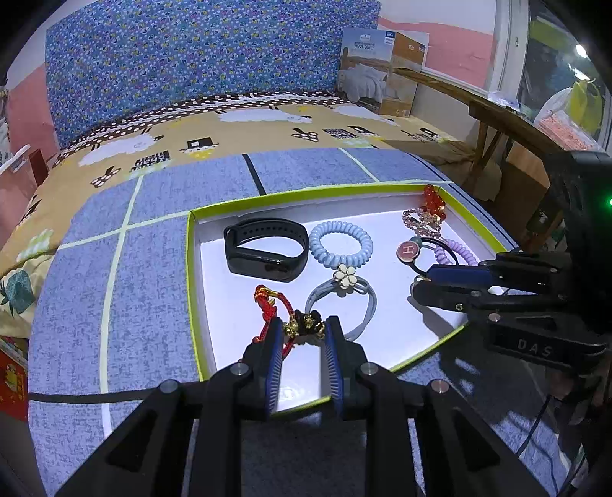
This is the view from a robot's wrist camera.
Need the closer of the point at (364, 229) and the point at (116, 148) to the camera.
=> point at (364, 229)
How far back from the lens is the point at (251, 159) in centimetres? Just the number.
=> 29.9
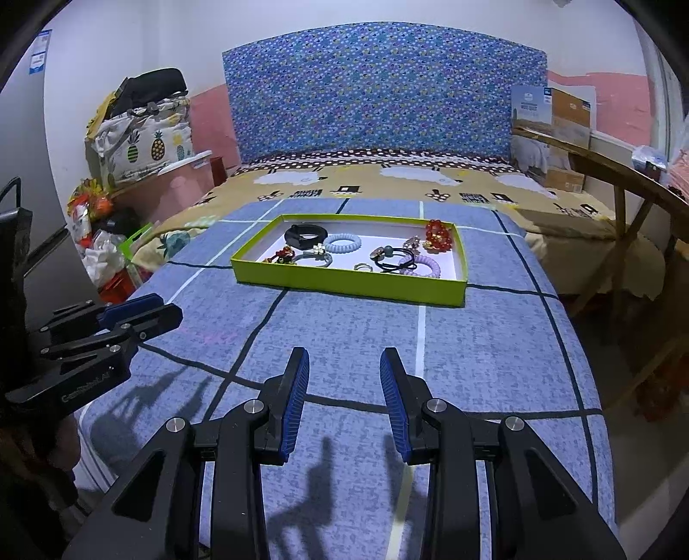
Need the closer of the point at (269, 163) and the point at (173, 108) to the camera.
=> point at (173, 108)
How far back from the lens is the point at (154, 344) in centimetres? Just the number.
=> 24.1
